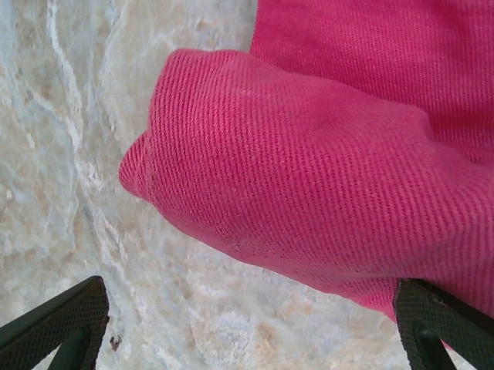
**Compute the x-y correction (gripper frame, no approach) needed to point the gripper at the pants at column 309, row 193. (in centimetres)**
right by 1.4 centimeters, up by 3.8 centimeters

